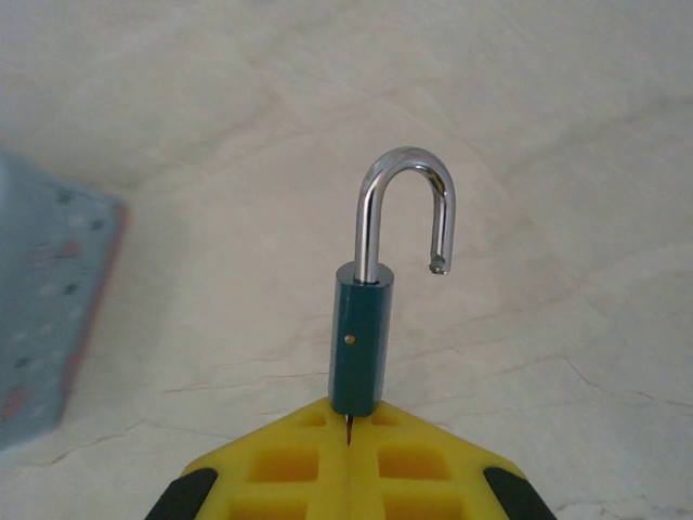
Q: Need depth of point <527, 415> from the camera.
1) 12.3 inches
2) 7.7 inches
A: 2)
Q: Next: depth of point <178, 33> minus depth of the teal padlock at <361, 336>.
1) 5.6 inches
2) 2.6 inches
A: 1)
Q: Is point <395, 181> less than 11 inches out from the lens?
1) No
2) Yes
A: 2)
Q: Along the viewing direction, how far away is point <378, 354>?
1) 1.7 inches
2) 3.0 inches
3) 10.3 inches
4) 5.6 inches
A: 2)
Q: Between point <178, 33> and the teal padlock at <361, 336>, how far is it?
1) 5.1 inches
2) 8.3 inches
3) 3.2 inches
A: 2)
